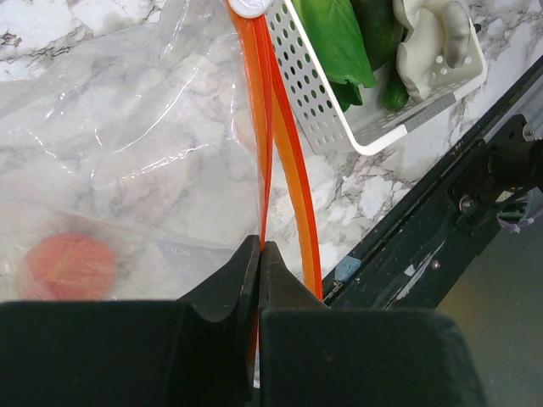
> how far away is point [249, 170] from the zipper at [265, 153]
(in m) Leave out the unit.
0.22
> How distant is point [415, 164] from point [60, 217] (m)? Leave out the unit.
0.40
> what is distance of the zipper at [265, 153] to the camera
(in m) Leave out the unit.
0.13
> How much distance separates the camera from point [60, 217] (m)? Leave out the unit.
0.28
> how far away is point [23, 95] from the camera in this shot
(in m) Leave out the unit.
0.27
